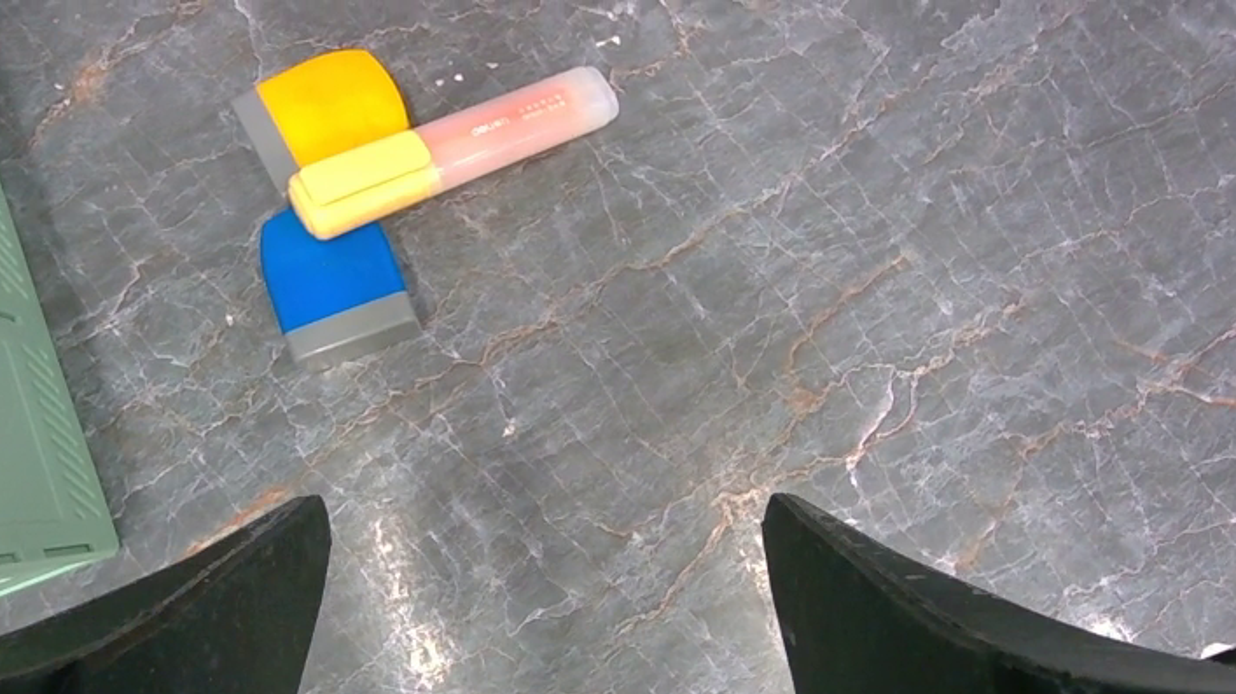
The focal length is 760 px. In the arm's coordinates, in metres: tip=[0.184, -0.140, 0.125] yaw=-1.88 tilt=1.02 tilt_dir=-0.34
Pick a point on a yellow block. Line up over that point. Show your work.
Yellow block: pixel (334, 105)
Spot straight below the gripper: (536, 520)
Offset right in the image ≈ -0.068 m
Offset up in the image ≈ 0.139 m
Image right, in the arm's axes = (cos(yaw), sin(yaw)) = (cos(-1.88), sin(-1.88)) = (-0.304, -0.953)
Image up, in the arm's axes = (-sin(yaw), cos(yaw)) = (0.953, -0.304)
Move = offset right · image right + offset up · image up = -0.068 · (-0.304, -0.953) + 0.139 · (0.953, -0.304) = (0.153, 0.023) m
Goal = tip + move = (0.184, -0.140) + (0.153, 0.023) = (0.337, -0.117) m
Distance to move = √(0.153² + 0.023²) = 0.155 m
Already lined up (within 0.02 m)? 0.155 ≥ 0.02, so no
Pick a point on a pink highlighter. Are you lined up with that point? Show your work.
Pink highlighter: pixel (376, 179)
Spot straight below the gripper: (536, 520)
Offset right in the image ≈ -0.050 m
Offset up in the image ≈ 0.108 m
Image right, in the arm's axes = (cos(yaw), sin(yaw)) = (cos(-1.88), sin(-1.88)) = (-0.304, -0.953)
Image up, in the arm's axes = (-sin(yaw), cos(yaw)) = (0.953, -0.304)
Move = offset right · image right + offset up · image up = -0.050 · (-0.304, -0.953) + 0.108 · (0.953, -0.304) = (0.118, 0.015) m
Goal = tip + move = (0.184, -0.140) + (0.118, 0.015) = (0.302, -0.125) m
Distance to move = √(0.118² + 0.015²) = 0.119 m
Lined up (within 0.02 m)? 0.119 ≥ 0.02, so no
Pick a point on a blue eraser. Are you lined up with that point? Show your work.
Blue eraser: pixel (334, 284)
Spot straight below the gripper: (536, 520)
Offset right in the image ≈ -0.066 m
Offset up in the image ≈ 0.078 m
Image right, in the arm's axes = (cos(yaw), sin(yaw)) = (cos(-1.88), sin(-1.88)) = (-0.304, -0.953)
Image up, in the arm's axes = (-sin(yaw), cos(yaw)) = (0.953, -0.304)
Move = offset right · image right + offset up · image up = -0.066 · (-0.304, -0.953) + 0.078 · (0.953, -0.304) = (0.094, 0.039) m
Goal = tip + move = (0.184, -0.140) + (0.094, 0.039) = (0.278, -0.101) m
Distance to move = √(0.094² + 0.039²) = 0.102 m
Lined up (within 0.02 m)? 0.102 ≥ 0.02, so no
